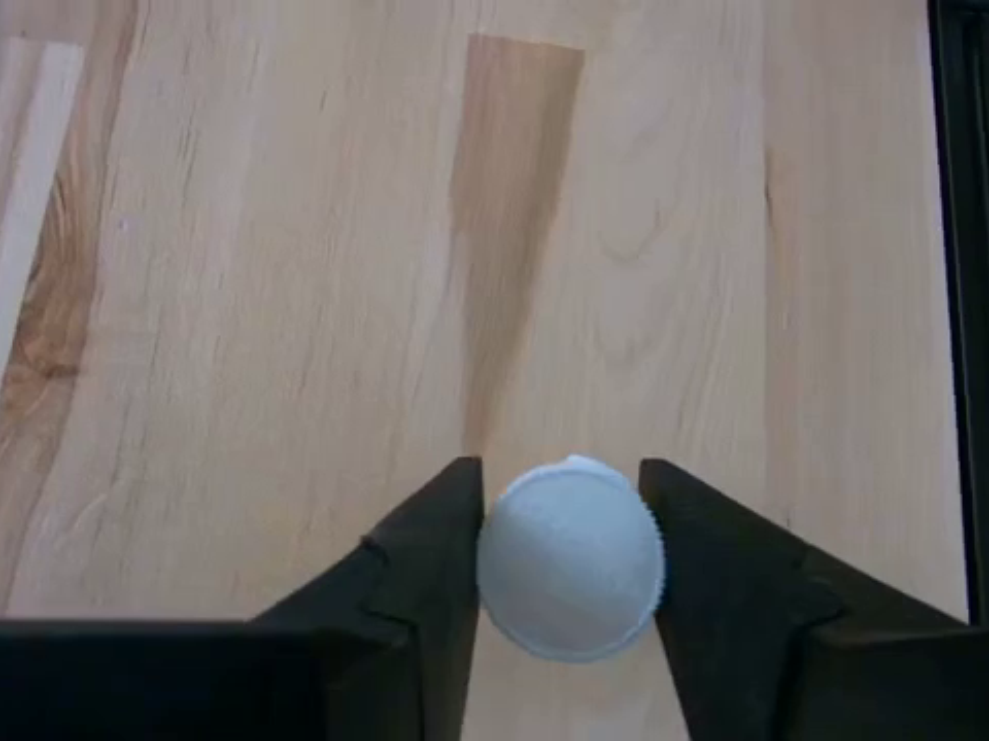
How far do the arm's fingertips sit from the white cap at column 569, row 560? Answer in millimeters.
About 23 millimeters from the white cap at column 569, row 560.

